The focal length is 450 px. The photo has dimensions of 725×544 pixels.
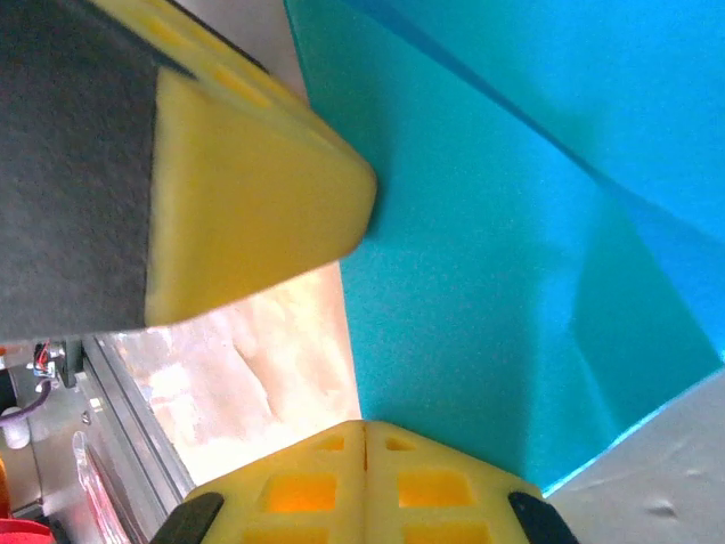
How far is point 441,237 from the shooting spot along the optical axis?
7.3 centimetres

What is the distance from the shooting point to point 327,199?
0.072 meters

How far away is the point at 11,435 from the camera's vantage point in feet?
1.984

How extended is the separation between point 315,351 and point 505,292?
5.3 centimetres

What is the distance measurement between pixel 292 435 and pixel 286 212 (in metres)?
0.075

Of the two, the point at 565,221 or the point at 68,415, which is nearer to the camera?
the point at 565,221

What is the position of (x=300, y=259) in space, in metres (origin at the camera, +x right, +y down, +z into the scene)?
(-0.010, -0.002, 0.074)

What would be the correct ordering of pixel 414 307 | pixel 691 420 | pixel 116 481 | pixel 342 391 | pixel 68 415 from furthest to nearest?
pixel 68 415 > pixel 116 481 > pixel 342 391 > pixel 414 307 > pixel 691 420

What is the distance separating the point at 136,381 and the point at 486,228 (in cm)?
20.5

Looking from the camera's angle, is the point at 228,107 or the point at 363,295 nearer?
the point at 228,107

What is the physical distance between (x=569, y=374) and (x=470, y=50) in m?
0.048

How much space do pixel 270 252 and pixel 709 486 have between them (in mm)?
65

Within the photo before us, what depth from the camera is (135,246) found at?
0.057 meters

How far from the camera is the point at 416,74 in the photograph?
2.81 inches

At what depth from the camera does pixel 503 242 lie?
0.214 ft

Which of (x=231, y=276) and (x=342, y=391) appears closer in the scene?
(x=231, y=276)

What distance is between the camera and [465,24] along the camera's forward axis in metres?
0.064

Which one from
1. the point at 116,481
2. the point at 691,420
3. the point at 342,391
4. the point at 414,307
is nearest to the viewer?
the point at 691,420

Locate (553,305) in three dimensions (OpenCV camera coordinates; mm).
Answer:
(26, 5, 62)

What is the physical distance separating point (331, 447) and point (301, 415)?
0.120ft

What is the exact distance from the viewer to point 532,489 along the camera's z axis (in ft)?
0.211

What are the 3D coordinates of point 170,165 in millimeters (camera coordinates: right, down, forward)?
(-23, -12, 53)

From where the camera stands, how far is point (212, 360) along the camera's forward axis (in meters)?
0.148
